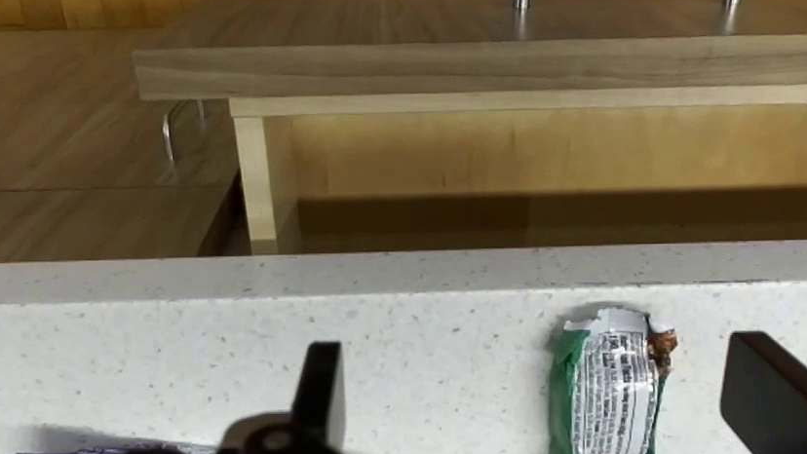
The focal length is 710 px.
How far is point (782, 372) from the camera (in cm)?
13.7
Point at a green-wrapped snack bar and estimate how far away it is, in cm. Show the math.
Position in the image: (608, 411)
Edge pixels: (549, 407), (656, 421)
Apparent size = √((656 - 549)² + (421 - 407)²) = 108 px
True size ≈ 4.2 cm
Distance from the camera = focal length × true size / apparent size = 710 × 4.2 / 108 = 27.6 cm
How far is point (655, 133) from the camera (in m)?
0.409
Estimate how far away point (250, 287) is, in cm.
28.7
